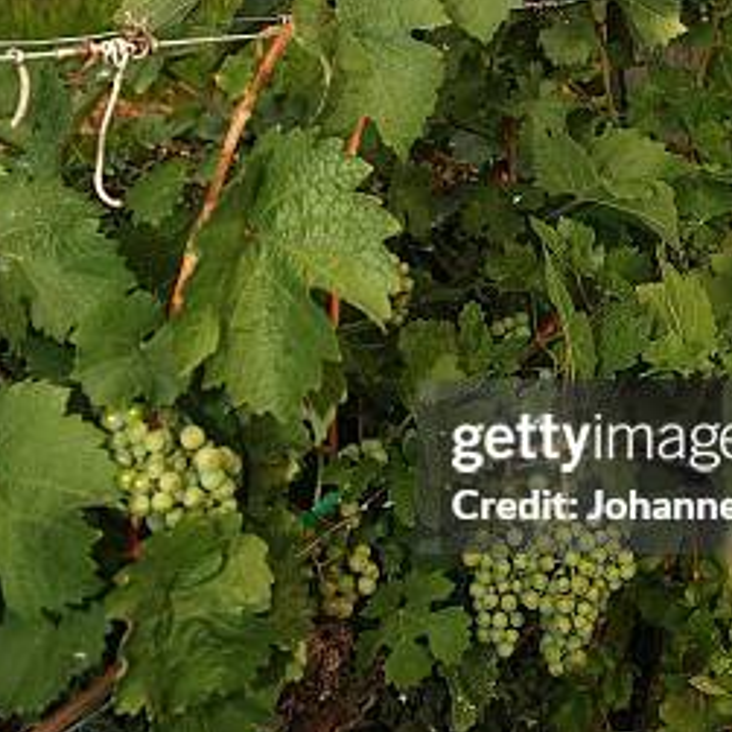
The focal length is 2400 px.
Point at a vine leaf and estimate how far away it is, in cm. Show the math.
Position in the image: (284, 272)
Endpoints: (237, 403), (336, 141)
Span in the image = √((336 − 237)² + (403 − 141)²) = 280 px
Actual span ≈ 16.2 cm
Distance = focal length × actual span / span in the image = 2400 × 16.2 / 280 = 138.9 cm
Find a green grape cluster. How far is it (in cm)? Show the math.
Position in the image: (546, 590)
Endpoints: (476, 616), (634, 558)
Span in the image = √((634 − 476)² + (616 − 558)²) = 168 px
Actual span ≈ 11.6 cm
Distance = focal length × actual span / span in the image = 2400 × 11.6 / 168 = 165.7 cm
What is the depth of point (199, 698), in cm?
137.1
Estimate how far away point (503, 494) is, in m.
1.642
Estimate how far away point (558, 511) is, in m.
1.648
